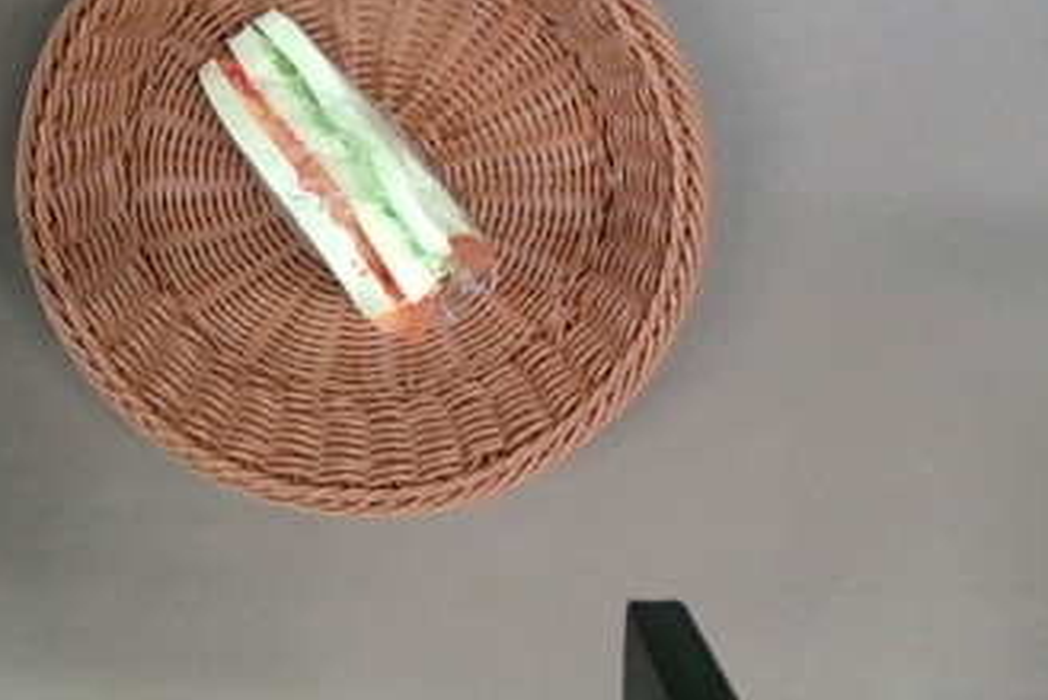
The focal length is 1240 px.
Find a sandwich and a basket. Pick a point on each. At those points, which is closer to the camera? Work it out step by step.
Sandwich: at (333, 171), depth ≈ 47.8 cm
Basket: at (138, 353), depth ≈ 56.3 cm
Compare the depths: 47.8 < 56.3
Answer: sandwich
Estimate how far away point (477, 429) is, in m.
0.576
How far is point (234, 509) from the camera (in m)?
0.632
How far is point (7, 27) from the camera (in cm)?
56.0
